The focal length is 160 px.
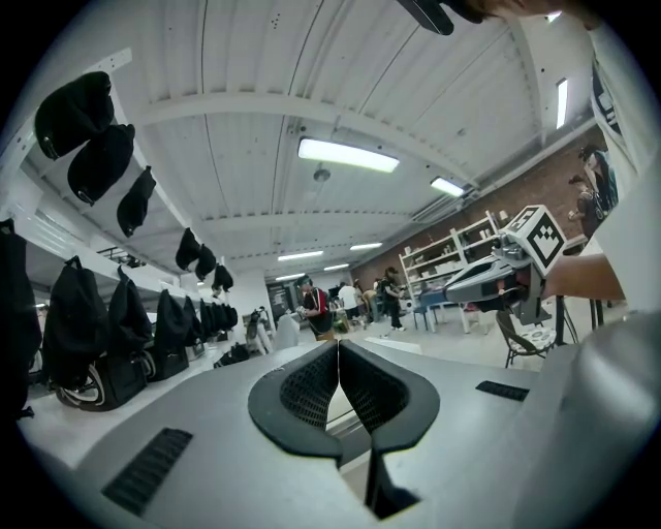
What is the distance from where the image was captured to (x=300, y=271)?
505.6 centimetres

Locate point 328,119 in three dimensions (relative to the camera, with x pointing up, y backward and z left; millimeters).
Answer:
(1307, -1111, 55)

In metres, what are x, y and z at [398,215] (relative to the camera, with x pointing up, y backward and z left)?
(1.365, -4.104, -1.767)

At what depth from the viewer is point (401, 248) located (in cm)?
516.0

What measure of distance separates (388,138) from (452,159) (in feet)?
5.464

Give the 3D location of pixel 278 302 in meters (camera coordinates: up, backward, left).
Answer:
(-1.257, -4.889, 1.861)

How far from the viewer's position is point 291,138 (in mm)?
1406

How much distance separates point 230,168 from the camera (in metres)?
1.511

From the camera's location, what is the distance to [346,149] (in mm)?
1321

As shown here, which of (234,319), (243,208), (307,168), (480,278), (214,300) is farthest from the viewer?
(243,208)

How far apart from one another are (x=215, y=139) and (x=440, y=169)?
3.491 m

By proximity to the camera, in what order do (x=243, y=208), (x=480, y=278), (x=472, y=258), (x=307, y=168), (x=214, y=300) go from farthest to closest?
(x=472, y=258) → (x=243, y=208) → (x=307, y=168) → (x=214, y=300) → (x=480, y=278)

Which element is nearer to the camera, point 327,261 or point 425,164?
point 425,164

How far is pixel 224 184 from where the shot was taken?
1684 millimetres

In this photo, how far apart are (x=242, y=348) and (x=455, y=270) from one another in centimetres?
463.2

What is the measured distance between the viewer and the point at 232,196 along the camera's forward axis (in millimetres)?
1956

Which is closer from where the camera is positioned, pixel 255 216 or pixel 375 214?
pixel 255 216

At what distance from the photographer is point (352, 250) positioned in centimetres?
535.9

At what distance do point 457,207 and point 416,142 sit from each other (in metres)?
2.740

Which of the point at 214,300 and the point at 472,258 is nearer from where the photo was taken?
the point at 214,300

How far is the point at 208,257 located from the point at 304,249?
12.318ft

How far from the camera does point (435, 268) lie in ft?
13.137

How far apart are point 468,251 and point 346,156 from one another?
370.9cm
